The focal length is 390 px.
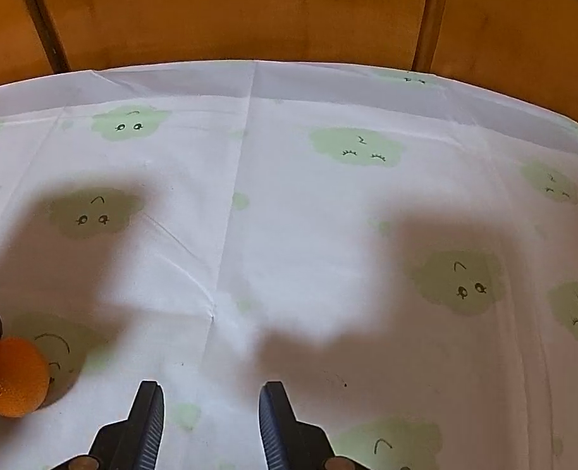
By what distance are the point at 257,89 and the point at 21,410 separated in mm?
292

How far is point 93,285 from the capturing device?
7.86 inches

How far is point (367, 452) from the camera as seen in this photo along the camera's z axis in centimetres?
16.0

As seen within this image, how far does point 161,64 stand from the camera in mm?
348

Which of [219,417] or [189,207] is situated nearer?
[219,417]

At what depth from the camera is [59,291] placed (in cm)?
19.5

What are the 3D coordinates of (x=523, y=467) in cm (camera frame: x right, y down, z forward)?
(13.7, 11.6, 15.6)

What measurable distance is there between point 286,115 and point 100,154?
0.478 ft

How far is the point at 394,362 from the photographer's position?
0.19 m

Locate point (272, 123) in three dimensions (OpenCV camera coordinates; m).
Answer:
(-0.010, -0.086, 0.291)

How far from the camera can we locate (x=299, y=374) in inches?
7.12

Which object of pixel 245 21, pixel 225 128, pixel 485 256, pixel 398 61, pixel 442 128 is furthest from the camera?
pixel 398 61

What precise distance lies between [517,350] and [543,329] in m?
0.03

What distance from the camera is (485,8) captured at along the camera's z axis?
297mm

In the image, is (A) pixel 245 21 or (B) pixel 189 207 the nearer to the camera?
(B) pixel 189 207

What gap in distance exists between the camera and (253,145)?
0.27m

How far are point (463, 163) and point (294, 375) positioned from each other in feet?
0.70

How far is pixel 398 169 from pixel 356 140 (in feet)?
0.13

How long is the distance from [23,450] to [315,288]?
0.586 ft

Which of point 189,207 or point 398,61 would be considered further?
point 398,61

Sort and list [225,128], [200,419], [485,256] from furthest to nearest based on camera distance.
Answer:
[225,128] → [485,256] → [200,419]

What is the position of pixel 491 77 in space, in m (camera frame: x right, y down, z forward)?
(0.224, -0.173, 0.356)

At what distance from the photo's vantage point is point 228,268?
0.21 metres
